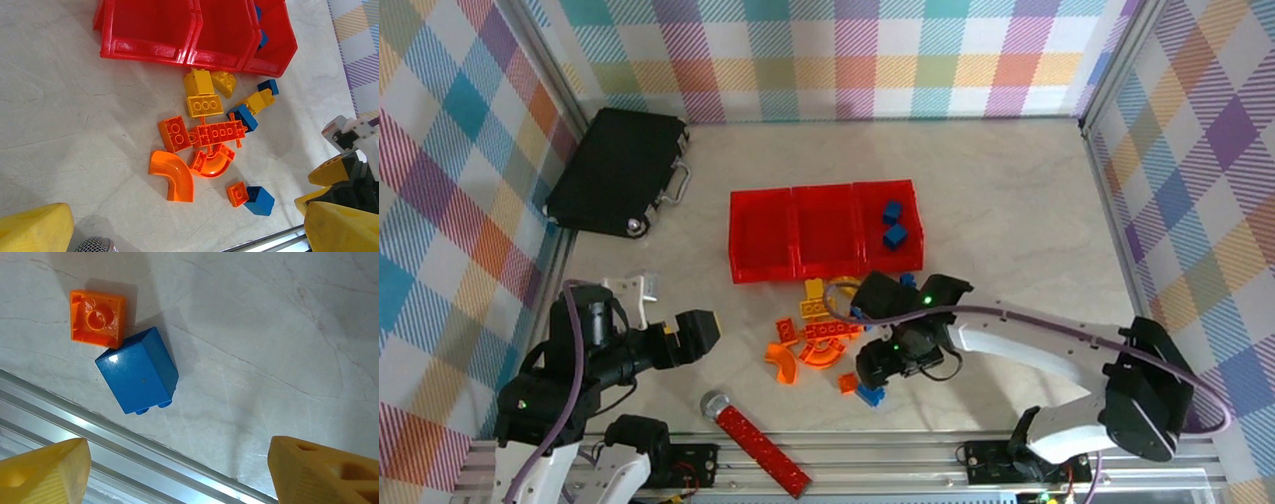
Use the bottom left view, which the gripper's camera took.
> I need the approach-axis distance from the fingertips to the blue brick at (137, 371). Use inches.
2.1 in
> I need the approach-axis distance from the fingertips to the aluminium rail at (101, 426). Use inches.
3.4 in
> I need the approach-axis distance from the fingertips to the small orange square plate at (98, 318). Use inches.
3.1 in
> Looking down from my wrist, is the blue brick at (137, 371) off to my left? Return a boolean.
true
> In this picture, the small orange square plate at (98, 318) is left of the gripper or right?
left
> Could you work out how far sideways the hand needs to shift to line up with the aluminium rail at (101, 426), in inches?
2.4 in to the left
